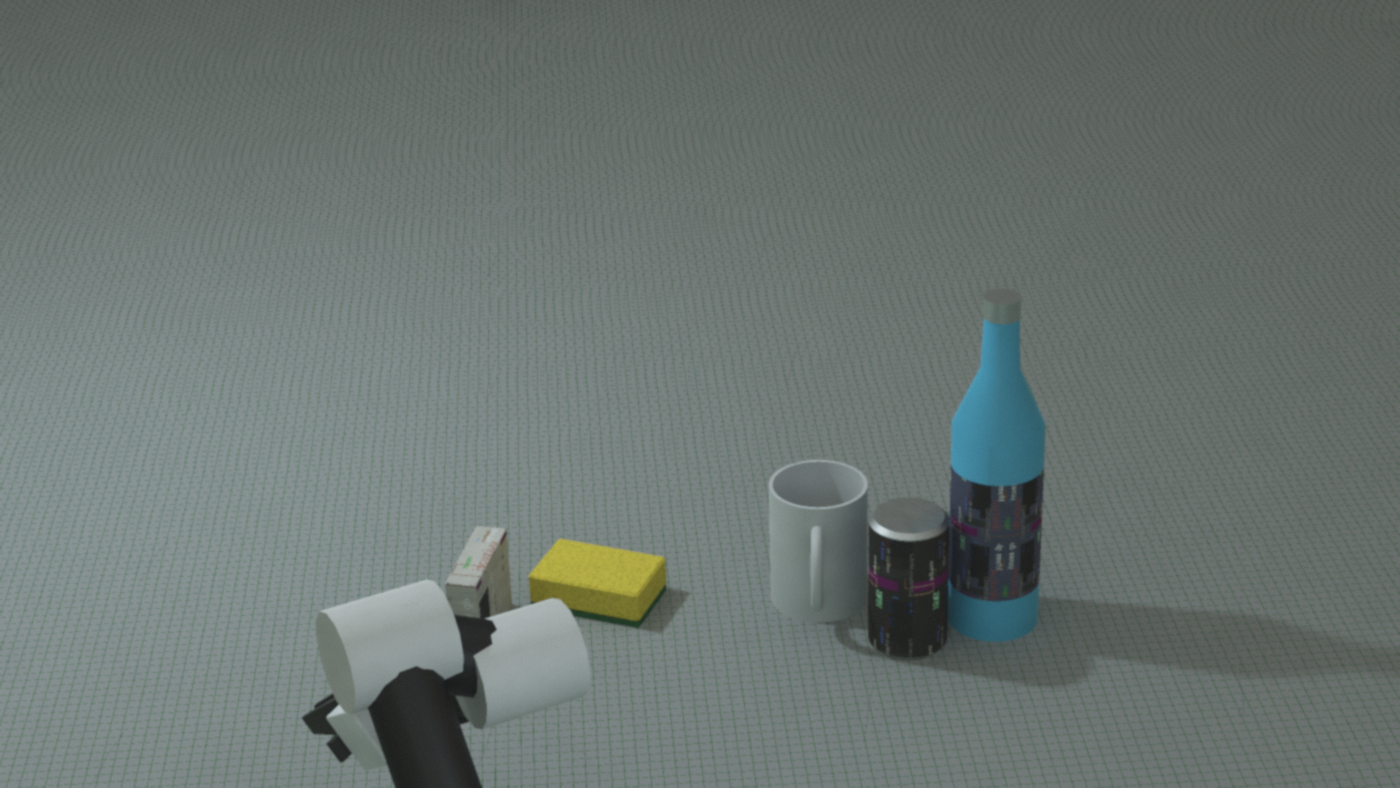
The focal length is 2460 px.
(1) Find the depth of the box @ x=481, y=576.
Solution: 2.03 metres
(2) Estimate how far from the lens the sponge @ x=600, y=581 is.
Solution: 2.09 metres
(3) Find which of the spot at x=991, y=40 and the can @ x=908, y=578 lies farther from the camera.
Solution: the spot at x=991, y=40
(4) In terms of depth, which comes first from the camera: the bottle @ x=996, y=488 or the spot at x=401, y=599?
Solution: the spot at x=401, y=599
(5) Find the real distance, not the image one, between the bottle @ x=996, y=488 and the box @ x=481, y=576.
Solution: 0.43 metres
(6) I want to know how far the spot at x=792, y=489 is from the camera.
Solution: 2.11 metres
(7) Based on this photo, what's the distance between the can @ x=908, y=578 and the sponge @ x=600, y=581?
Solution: 0.27 metres
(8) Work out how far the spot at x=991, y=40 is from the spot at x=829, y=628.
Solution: 1.48 metres
